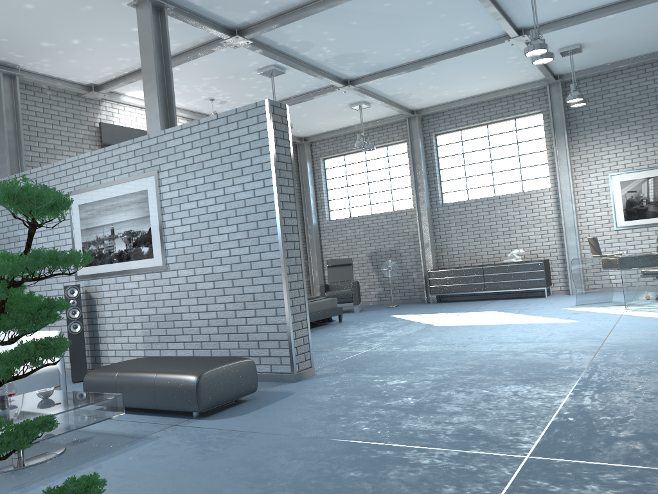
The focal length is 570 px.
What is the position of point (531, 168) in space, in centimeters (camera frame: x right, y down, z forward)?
(393, -153, 1108)

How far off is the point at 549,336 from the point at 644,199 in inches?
207

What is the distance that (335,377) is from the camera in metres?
4.98

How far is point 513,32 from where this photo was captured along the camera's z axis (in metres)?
7.75

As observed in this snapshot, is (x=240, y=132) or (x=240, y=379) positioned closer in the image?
(x=240, y=379)

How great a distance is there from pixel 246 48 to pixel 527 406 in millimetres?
6031

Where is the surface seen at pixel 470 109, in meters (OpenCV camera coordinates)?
(2.85, -2.76, 11.48)

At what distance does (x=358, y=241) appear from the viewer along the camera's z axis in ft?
42.3

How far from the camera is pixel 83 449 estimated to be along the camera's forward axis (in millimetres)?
3527

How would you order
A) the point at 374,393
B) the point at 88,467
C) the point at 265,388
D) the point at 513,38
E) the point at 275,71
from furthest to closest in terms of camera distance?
the point at 275,71, the point at 513,38, the point at 265,388, the point at 374,393, the point at 88,467

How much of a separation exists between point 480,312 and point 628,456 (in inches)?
259

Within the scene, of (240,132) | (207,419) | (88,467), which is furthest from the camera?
(240,132)

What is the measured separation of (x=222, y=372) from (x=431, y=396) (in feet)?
4.95

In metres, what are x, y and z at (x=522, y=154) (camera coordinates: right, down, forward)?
(3.79, -1.80, 11.14)

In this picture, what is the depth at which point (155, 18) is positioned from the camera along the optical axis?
6.00 meters

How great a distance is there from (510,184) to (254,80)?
5466mm

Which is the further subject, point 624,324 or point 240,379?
point 624,324

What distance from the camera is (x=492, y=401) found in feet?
12.1

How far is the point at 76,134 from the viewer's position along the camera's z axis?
8.50 m

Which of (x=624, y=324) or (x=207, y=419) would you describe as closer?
(x=207, y=419)

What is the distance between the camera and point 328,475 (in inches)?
106

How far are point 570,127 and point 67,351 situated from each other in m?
9.10

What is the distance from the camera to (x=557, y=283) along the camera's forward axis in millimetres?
10699
